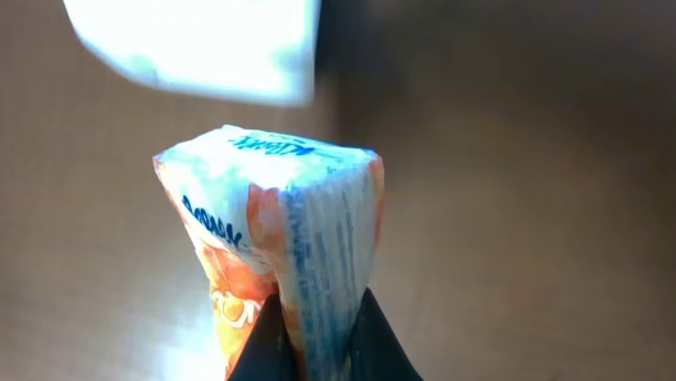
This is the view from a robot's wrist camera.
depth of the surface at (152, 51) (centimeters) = 17.6
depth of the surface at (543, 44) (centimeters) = 17.6
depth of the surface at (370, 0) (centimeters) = 17.6
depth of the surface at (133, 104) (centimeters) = 18.7
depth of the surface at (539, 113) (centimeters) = 17.9
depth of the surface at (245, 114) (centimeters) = 18.5
